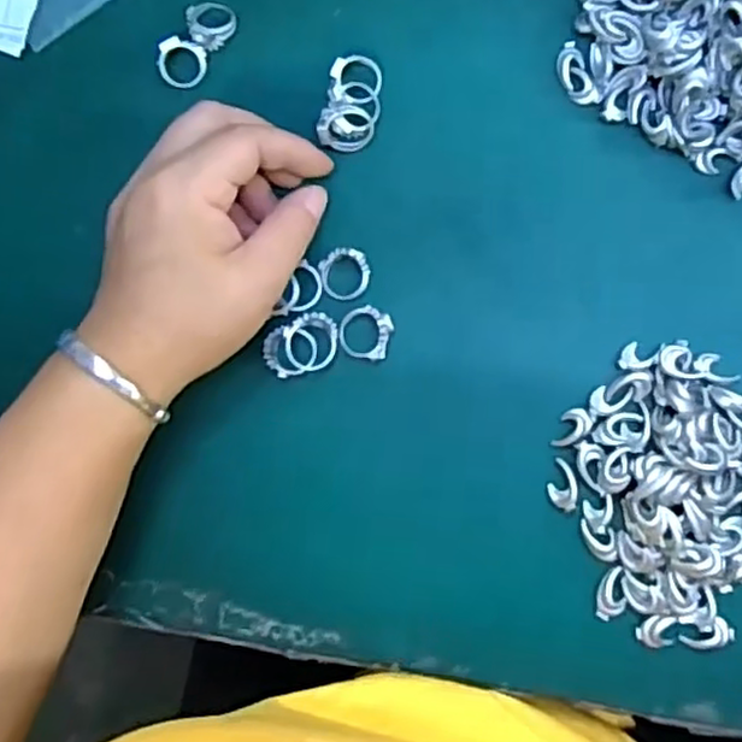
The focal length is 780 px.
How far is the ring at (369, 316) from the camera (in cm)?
33.1
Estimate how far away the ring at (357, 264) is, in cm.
33.4
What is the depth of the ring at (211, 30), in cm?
35.4
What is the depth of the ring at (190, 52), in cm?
35.2
